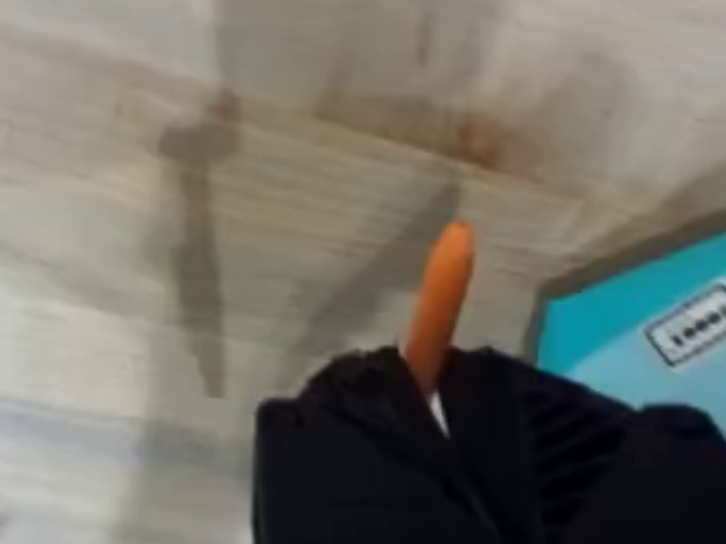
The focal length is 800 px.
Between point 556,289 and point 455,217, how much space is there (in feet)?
0.190

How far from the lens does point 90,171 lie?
267 mm

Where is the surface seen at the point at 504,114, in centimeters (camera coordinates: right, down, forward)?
(4.9, -5.6, 29.9)

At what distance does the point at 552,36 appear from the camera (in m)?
0.291

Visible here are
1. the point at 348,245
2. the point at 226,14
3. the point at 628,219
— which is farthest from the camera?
the point at 628,219

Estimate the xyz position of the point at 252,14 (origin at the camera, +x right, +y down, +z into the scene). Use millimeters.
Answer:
(-36, -83, 260)

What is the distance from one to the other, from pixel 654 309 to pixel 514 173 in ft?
0.237

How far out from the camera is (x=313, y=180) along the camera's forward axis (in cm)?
29.1

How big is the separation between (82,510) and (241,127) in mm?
181

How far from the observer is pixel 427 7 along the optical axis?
0.275m

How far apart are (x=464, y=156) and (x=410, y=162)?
2.1cm

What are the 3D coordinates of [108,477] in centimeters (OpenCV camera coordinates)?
(-10.8, 8.7, 32.4)

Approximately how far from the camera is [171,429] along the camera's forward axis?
12.67 inches

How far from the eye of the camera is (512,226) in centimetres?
32.1

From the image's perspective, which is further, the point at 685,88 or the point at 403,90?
the point at 685,88

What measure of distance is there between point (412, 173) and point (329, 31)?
61mm

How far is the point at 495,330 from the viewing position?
0.341 metres

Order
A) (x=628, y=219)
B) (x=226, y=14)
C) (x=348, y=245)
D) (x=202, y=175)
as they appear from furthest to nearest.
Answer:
1. (x=628, y=219)
2. (x=348, y=245)
3. (x=202, y=175)
4. (x=226, y=14)

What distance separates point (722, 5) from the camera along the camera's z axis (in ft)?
0.995

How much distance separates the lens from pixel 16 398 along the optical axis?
0.297 meters

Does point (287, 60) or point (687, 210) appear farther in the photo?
point (687, 210)

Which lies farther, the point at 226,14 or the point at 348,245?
the point at 348,245

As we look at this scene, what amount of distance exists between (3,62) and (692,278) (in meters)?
0.256
